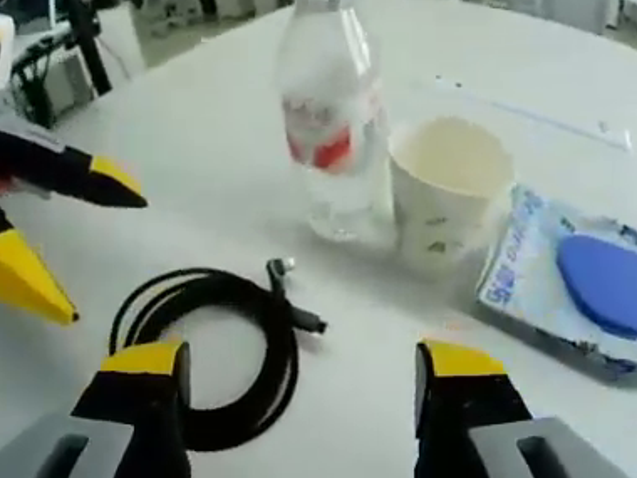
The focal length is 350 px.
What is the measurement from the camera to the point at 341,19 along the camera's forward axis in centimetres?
14.5

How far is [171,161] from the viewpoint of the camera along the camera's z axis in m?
0.327

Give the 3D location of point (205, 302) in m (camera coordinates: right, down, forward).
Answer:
(-0.069, 0.041, 0.212)

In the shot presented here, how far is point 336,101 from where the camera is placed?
164 millimetres

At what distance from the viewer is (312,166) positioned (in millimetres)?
200

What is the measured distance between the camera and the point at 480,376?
77mm

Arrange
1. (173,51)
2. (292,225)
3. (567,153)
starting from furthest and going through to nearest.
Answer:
(173,51) > (567,153) > (292,225)

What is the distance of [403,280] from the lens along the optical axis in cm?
21.9

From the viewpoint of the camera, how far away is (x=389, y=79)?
0.411 meters

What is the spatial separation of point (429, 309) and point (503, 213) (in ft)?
0.340

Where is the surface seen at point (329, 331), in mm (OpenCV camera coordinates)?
(7, 53, 201)

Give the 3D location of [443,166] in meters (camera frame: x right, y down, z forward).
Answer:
(0.077, -0.042, 0.206)

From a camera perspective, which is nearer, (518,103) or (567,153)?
(567,153)

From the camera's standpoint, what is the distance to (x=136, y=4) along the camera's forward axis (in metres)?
3.603

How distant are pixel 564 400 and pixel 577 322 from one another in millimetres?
47

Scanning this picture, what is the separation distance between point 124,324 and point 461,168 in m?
0.236

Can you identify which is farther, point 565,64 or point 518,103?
point 565,64

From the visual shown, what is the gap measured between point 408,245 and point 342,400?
95 mm

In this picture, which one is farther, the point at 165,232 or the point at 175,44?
the point at 175,44

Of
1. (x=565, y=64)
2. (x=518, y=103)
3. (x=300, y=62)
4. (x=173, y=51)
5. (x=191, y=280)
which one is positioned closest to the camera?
(x=300, y=62)

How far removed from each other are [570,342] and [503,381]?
13.5cm

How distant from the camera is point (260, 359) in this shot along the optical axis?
19.0cm

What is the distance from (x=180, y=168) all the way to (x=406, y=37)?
0.446 m
